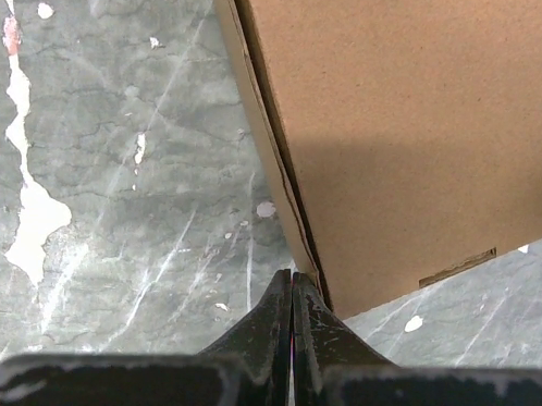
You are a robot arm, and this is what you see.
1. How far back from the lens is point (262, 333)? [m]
I'd estimate 0.09 m.
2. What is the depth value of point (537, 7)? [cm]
It's roughly 11 cm from the lens.
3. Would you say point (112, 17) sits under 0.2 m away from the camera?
Yep.
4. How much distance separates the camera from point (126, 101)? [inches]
It's 6 in away.
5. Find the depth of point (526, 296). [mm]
232 mm.
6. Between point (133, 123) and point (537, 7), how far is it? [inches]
They're about 5 in apart.
